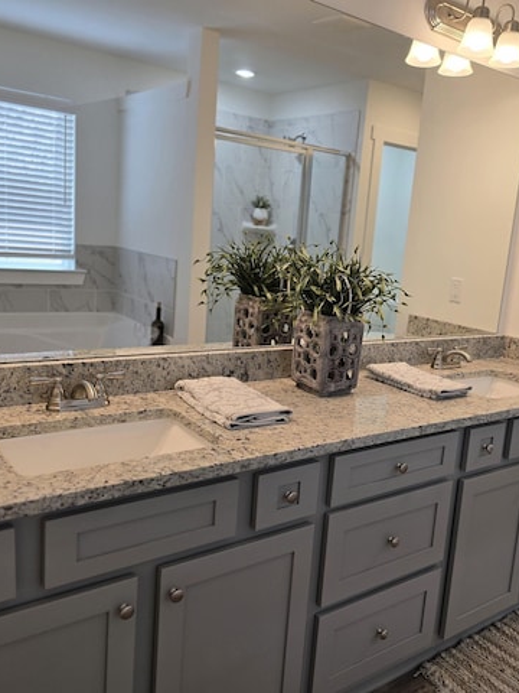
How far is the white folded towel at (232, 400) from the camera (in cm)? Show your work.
Edges: (174, 385), (292, 414)
Real span: about 31.6 cm
Span in pixels = sqrt((292 - 174)^2 + (414 - 385)^2) = 122 px
Focal length: about 620 px
Distance from the camera = focal length * real span / span in pixels = 620 * 31.6 / 122 = 160.6 cm
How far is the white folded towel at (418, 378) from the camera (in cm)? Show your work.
Edges: (371, 363), (464, 396)
Real span: about 32.9 cm
Span in pixels = sqrt((464 - 371)^2 + (396 - 363)^2) = 99 px
Distance from the camera = focal length * real span / span in pixels = 620 * 32.9 / 99 = 206.0 cm
